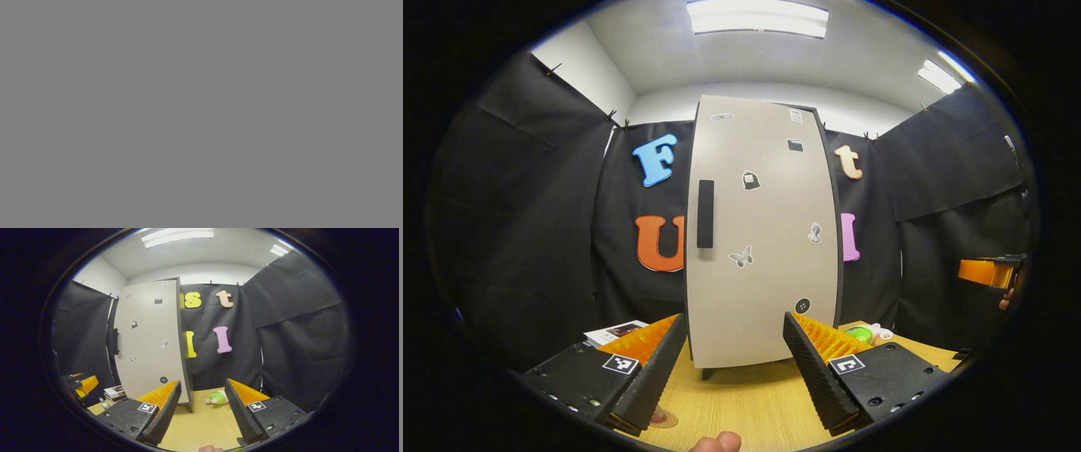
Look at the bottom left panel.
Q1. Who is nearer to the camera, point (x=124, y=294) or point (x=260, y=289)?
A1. point (x=124, y=294)

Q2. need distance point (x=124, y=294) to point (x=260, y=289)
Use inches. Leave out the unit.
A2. 44.9

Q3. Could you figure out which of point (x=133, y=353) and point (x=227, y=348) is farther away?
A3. point (x=227, y=348)

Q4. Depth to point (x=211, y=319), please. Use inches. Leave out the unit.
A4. 34.3

